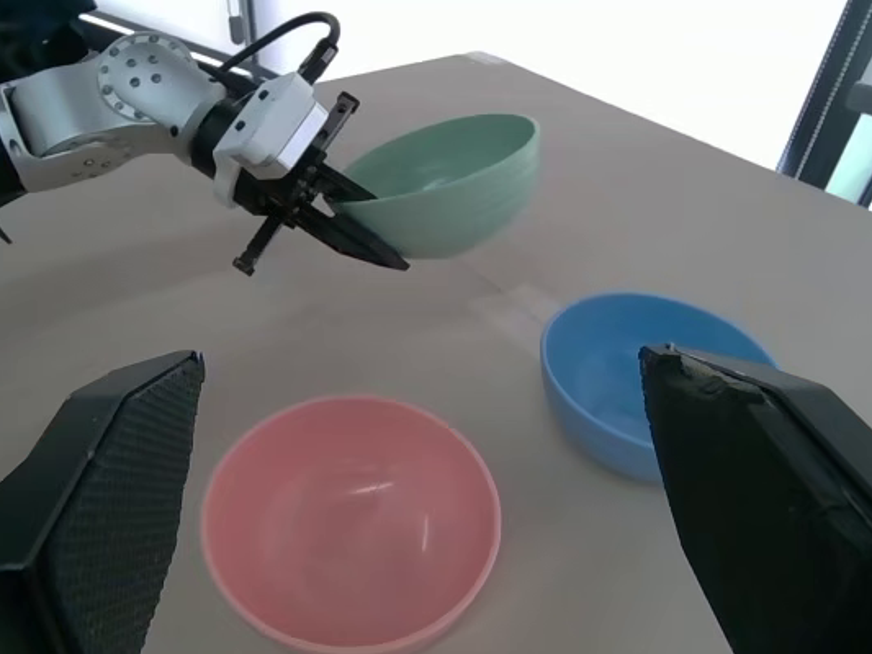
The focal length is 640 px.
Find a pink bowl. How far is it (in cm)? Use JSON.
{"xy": [354, 509], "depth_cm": 34.1}
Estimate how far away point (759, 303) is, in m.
0.485
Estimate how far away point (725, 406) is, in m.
0.076
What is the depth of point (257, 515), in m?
0.305
